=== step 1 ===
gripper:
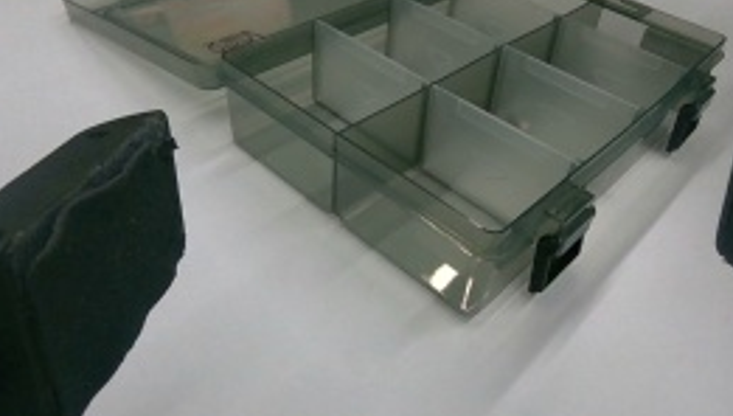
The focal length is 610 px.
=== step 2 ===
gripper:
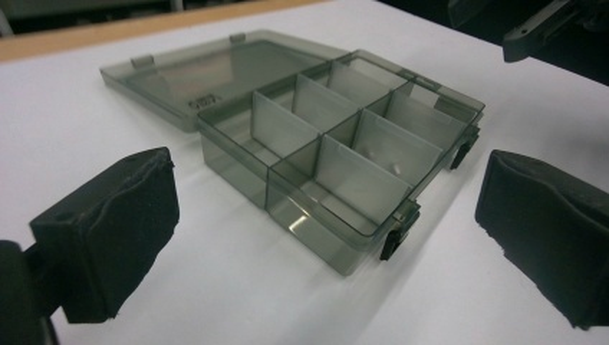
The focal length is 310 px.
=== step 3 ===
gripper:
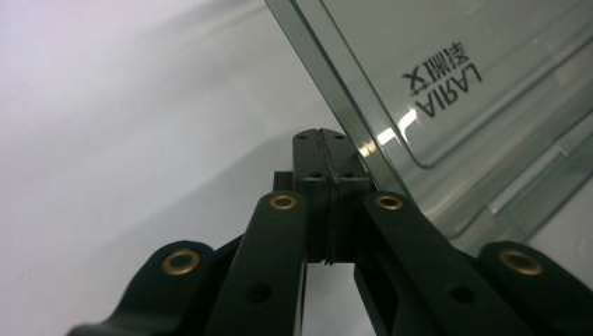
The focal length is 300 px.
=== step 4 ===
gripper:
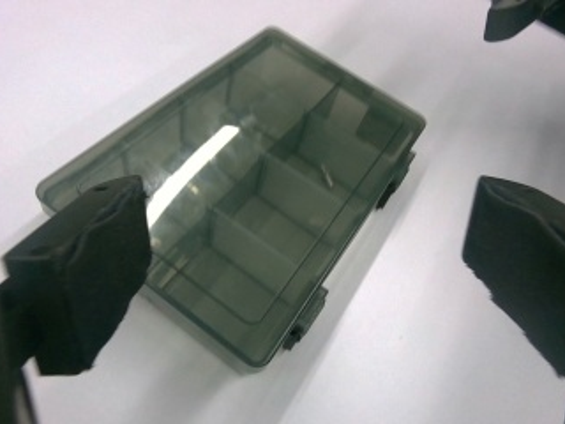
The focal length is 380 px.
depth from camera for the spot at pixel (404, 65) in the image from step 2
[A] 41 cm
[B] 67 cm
A
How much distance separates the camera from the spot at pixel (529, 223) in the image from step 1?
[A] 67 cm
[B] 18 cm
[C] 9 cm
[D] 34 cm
B
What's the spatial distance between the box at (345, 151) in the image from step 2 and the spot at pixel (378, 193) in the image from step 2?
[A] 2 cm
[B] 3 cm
B
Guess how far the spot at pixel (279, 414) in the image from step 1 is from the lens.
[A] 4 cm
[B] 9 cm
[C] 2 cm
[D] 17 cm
D
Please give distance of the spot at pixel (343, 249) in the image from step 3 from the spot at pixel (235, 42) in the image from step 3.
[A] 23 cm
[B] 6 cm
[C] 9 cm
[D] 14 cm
C
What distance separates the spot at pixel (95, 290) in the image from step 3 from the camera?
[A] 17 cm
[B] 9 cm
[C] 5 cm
B
